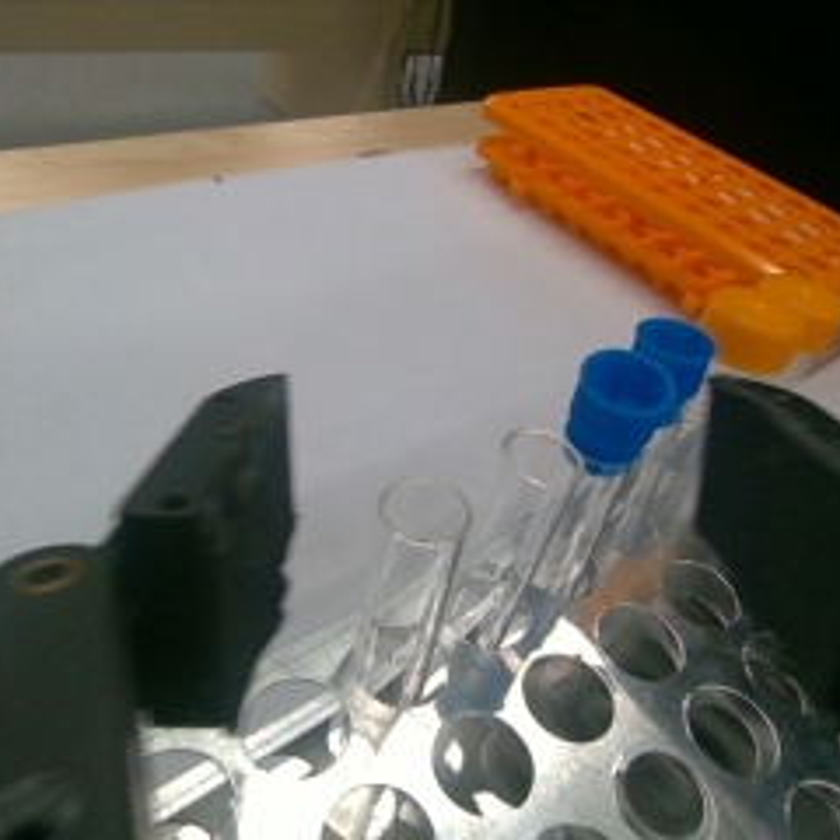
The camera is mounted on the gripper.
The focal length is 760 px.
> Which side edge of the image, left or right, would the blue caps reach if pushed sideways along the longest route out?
Left
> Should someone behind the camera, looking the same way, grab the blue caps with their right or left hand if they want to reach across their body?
Left
